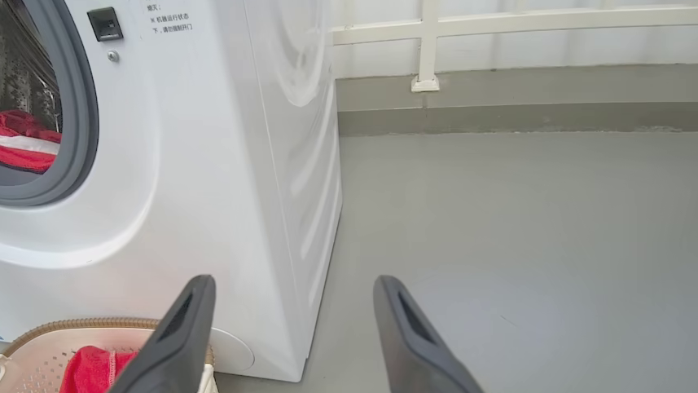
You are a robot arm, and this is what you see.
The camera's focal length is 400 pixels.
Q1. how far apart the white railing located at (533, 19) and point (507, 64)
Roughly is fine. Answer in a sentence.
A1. The 3D distance between the white railing located at (533, 19) and point (507, 64) comes to 8 inches.

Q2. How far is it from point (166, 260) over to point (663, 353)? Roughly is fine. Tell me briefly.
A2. The distance separating point (166, 260) and point (663, 353) is roughly 27 inches.

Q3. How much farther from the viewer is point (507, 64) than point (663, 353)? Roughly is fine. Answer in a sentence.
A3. The offset in depth of point (507, 64) relative to point (663, 353) is 32 inches.

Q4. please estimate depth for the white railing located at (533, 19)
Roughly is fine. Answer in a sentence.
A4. Relative to the camera, the white railing located at (533, 19) sits at a depth of 48 inches.

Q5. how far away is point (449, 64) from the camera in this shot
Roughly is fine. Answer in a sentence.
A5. The distance between the camera and point (449, 64) comes out to 56 inches.

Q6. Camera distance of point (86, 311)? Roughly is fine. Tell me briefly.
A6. The depth at point (86, 311) is 19 inches.

